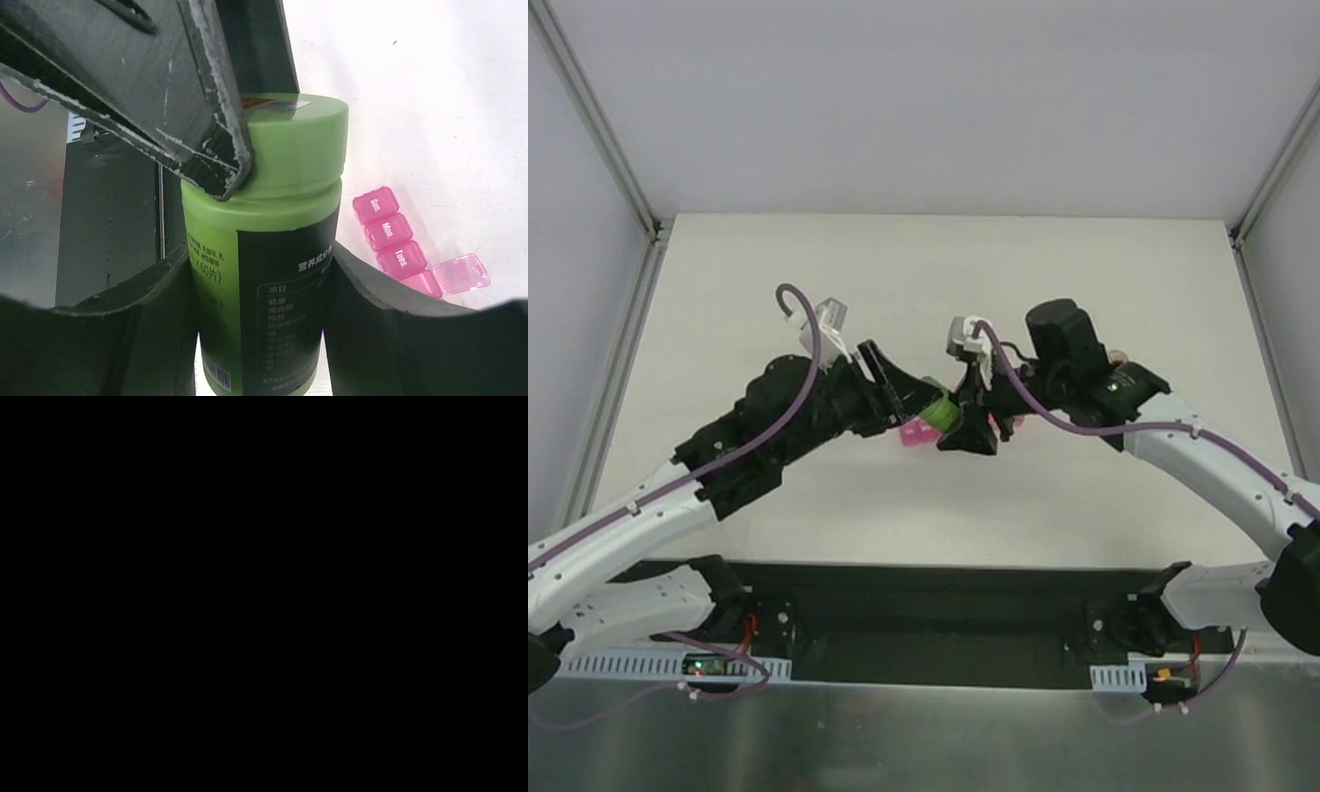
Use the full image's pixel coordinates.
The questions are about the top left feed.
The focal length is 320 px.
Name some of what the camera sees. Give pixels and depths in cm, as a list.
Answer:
- bottle (264,273): 9.1 cm

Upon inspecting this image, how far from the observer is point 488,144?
32.6 centimetres

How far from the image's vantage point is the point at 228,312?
9.9 cm

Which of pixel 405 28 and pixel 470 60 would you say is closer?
pixel 470 60

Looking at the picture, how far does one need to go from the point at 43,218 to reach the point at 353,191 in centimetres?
37.8

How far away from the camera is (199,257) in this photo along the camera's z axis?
0.320ft

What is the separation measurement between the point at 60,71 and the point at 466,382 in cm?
9.1

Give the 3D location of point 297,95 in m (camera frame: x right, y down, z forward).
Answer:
(0.011, -0.036, 0.109)

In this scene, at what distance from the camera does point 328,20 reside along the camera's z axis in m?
0.40

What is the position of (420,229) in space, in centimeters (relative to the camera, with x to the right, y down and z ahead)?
(15.6, 2.6, 31.9)

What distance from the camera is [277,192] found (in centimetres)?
7.9

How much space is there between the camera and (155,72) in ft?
0.20

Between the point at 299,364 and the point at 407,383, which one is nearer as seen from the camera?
the point at 407,383

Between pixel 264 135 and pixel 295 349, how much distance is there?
0.07 m

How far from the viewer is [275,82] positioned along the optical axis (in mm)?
113

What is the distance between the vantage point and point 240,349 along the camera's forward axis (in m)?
0.10

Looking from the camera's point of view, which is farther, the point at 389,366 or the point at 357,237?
the point at 357,237

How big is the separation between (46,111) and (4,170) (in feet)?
0.32
